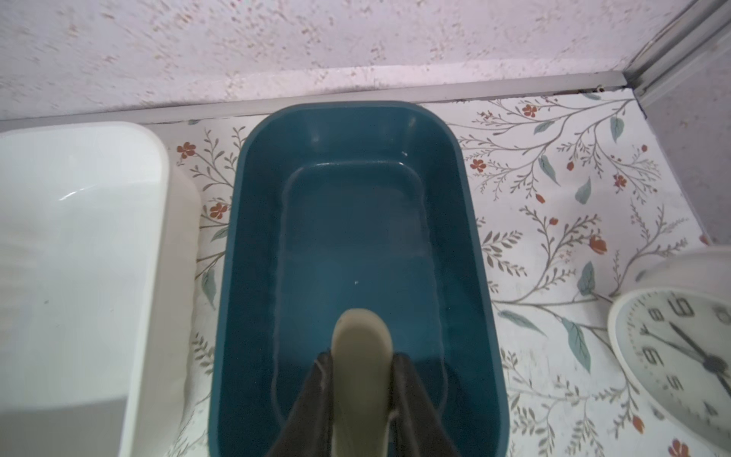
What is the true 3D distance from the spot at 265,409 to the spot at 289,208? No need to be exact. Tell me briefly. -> Estimated: 0.15 m.
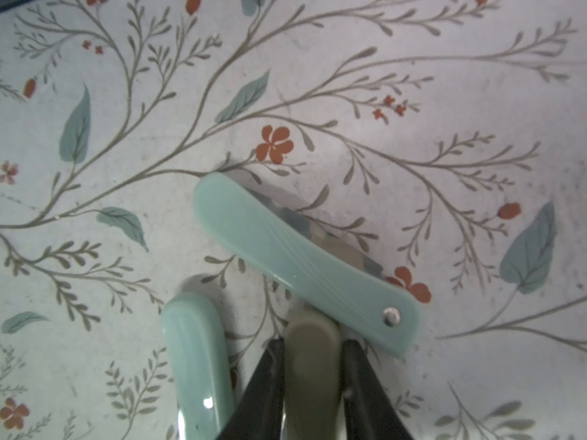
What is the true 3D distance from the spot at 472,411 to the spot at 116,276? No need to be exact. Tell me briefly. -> Estimated: 0.16 m.
